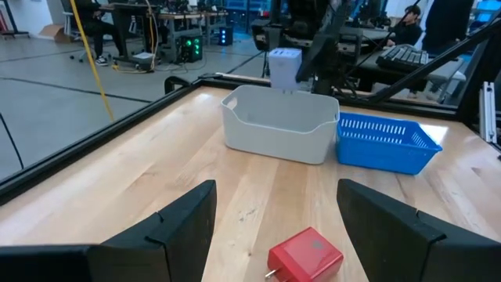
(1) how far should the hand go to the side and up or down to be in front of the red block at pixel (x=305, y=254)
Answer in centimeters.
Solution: 3.9 to the right / 12.1 down
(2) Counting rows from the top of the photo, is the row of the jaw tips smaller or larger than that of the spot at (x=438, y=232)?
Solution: smaller
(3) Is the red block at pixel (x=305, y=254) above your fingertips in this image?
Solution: no
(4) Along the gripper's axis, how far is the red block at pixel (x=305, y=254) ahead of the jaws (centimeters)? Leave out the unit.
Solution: 8.8
